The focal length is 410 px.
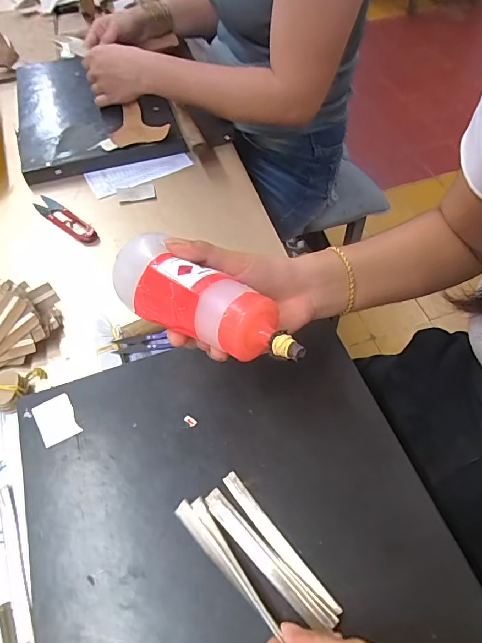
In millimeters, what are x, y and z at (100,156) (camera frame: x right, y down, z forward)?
(-194, -228, 578)

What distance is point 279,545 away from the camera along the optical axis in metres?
0.310

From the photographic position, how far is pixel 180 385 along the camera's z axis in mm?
388

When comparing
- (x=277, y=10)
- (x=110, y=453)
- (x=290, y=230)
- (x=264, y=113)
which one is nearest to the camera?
(x=110, y=453)

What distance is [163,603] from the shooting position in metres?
0.297

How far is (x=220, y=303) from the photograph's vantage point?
266 mm

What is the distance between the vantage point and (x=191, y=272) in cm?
28.3

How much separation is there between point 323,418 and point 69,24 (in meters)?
0.925

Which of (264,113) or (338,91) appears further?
(338,91)

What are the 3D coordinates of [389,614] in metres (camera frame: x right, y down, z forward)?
(0.103, 0.202, 0.285)

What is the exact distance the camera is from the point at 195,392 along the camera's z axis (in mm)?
383

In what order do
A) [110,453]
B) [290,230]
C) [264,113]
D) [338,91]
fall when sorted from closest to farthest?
[110,453]
[264,113]
[338,91]
[290,230]

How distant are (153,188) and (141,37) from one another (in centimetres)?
32.0

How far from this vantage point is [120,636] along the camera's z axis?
0.289 metres

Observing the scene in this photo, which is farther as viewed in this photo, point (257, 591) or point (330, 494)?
point (330, 494)

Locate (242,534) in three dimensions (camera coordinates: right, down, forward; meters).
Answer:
(0.001, 0.160, 0.313)

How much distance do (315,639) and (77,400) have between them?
0.863ft

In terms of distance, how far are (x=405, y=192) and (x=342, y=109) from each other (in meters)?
1.072

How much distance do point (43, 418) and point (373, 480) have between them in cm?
28.9

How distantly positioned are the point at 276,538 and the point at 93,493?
15.0 cm

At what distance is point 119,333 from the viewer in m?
0.423

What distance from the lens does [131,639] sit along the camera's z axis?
0.288m

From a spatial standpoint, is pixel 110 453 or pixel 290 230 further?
pixel 290 230
